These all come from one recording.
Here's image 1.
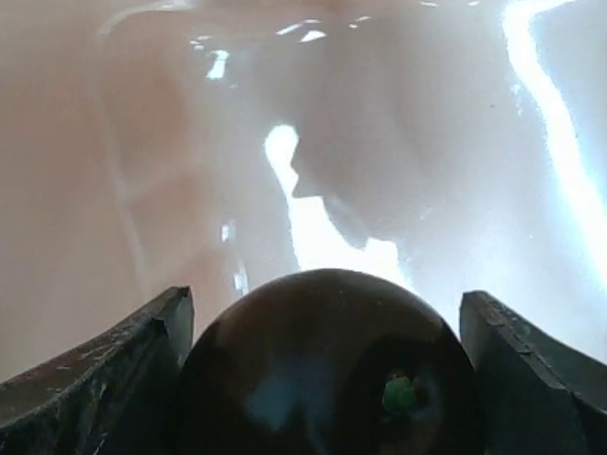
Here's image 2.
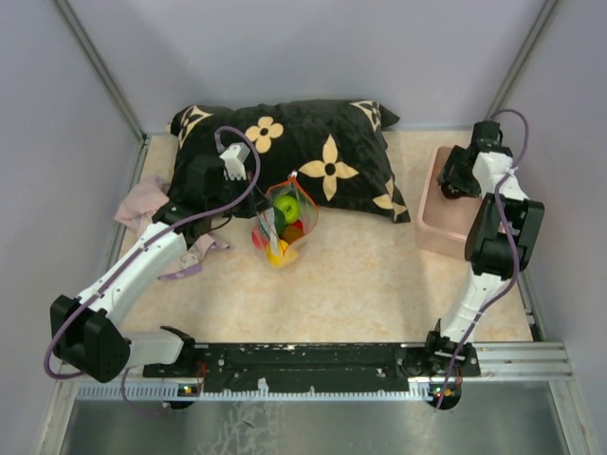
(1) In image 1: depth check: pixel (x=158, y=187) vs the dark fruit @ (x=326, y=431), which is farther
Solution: Pixel (x=158, y=187)
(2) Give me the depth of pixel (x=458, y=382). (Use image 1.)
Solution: 11.7 centimetres
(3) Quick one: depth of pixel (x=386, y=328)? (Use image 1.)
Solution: 11.9 centimetres
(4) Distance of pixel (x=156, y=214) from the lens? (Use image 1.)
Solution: 22.2 centimetres
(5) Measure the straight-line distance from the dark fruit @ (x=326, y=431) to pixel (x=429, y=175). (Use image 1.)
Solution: 11.1 centimetres
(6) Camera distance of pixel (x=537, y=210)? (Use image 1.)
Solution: 19.5 centimetres
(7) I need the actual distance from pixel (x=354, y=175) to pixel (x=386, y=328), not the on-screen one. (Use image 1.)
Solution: 9.3 centimetres
